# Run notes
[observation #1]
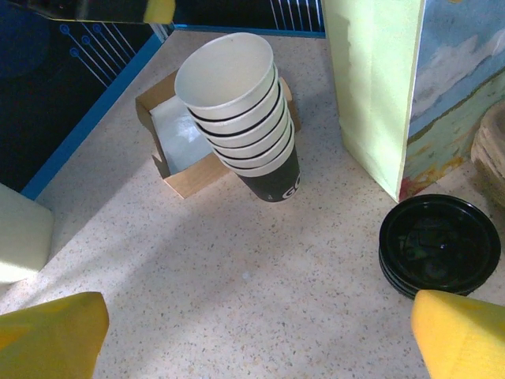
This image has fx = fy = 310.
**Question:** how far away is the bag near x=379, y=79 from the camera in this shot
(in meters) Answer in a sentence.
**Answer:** The bag near x=379, y=79 lies at roughly 0.243 m from the camera.

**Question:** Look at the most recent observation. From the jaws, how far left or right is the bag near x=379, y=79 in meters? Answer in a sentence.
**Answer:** Centering the tool tip on the bag near x=379, y=79 calls for a sideways translation of 0.097 m right.

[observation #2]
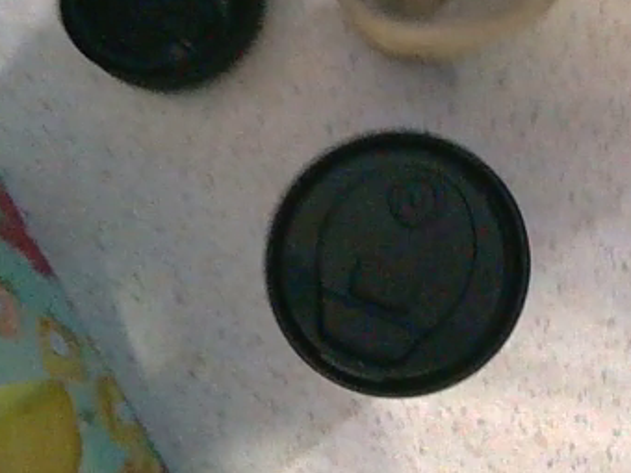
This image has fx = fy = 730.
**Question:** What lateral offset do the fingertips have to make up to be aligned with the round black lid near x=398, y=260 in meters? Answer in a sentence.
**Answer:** The lateral move that lines the hand up with the round black lid near x=398, y=260 is 0.010 m left.

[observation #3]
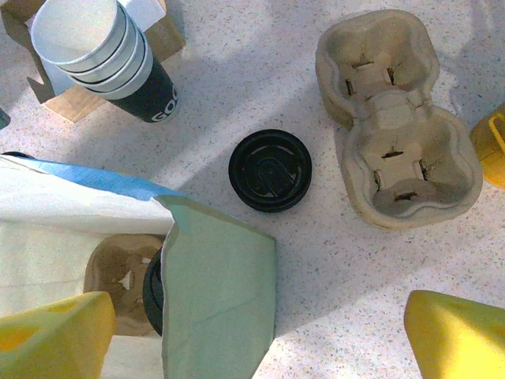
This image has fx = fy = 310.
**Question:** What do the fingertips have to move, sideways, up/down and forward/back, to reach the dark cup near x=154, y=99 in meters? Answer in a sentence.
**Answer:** To touch the dark cup near x=154, y=99, the robot must shift its gripper 0.120 m left, 0.011 m up and 0.306 m forward.

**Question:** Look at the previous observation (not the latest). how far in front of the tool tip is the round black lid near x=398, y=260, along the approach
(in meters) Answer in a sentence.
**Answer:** The fingertips would draw even with the round black lid near x=398, y=260 after a forward move of 0.122 m.

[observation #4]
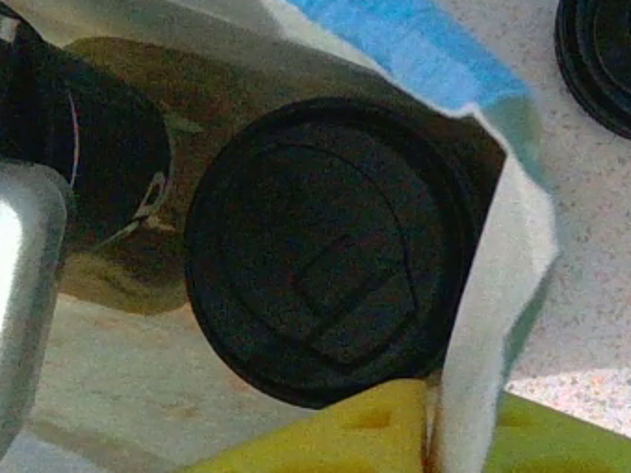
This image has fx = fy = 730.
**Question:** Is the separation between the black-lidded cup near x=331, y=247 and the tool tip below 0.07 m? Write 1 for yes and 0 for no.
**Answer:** 0

